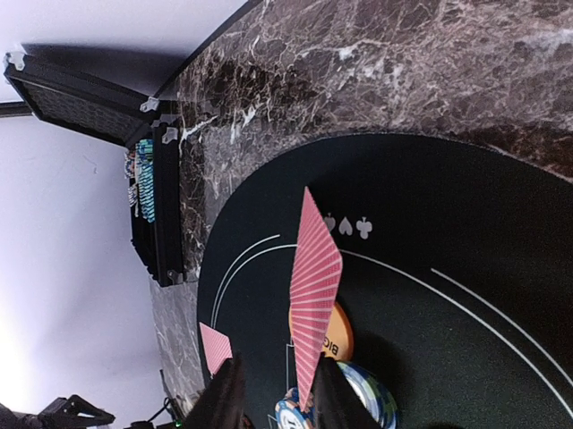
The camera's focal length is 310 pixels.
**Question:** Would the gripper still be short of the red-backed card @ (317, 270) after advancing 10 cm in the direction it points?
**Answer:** No

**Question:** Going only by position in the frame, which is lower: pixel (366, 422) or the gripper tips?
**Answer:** In the frame, pixel (366, 422) appears lower than the gripper tips.

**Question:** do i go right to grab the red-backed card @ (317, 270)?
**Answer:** Yes

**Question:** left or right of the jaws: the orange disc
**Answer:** The answer is right.

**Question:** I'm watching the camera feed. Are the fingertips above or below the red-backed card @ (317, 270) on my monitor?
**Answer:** The fingertips appear below the red-backed card @ (317, 270) in the photo.

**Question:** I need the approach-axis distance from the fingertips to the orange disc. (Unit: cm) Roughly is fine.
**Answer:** Roughly 4 cm ahead of the tips.

